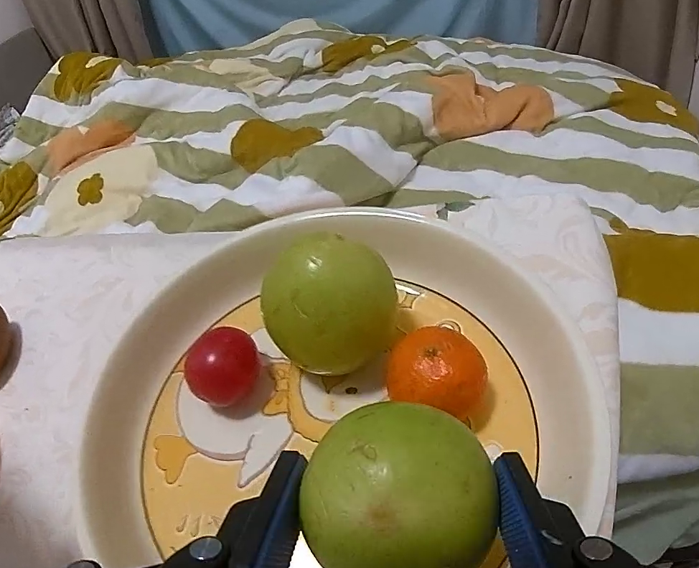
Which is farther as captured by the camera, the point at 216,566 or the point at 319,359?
the point at 319,359

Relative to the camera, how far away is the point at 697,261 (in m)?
0.30

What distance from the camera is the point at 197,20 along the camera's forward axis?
4.330 ft

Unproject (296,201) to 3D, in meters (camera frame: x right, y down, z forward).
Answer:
(-0.061, -0.095, 0.499)

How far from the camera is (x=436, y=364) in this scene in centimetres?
14.2

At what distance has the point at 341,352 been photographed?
156 mm

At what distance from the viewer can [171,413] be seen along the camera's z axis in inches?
7.06

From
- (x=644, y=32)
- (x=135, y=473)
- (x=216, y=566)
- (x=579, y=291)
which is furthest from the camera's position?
(x=644, y=32)

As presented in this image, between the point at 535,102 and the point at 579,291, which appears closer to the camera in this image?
the point at 579,291

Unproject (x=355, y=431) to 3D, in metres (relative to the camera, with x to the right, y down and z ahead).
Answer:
(0.001, 0.033, 0.096)

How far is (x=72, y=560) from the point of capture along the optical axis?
14.2cm

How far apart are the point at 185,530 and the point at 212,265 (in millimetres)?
118

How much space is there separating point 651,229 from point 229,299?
20.01 inches

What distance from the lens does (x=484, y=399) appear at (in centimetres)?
15.9

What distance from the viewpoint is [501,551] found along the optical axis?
11.8cm

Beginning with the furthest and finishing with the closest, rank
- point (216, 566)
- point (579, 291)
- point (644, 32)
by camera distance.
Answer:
point (644, 32) > point (579, 291) > point (216, 566)

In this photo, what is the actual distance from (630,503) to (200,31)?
1737mm

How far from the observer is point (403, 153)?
0.61 meters

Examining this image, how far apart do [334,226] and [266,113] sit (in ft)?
2.26

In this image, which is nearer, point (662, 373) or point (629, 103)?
point (662, 373)

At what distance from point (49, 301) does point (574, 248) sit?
335mm

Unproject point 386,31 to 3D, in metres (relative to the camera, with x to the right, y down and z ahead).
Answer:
(0.094, -0.814, 1.246)

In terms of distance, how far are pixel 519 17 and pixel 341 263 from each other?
1.35 metres
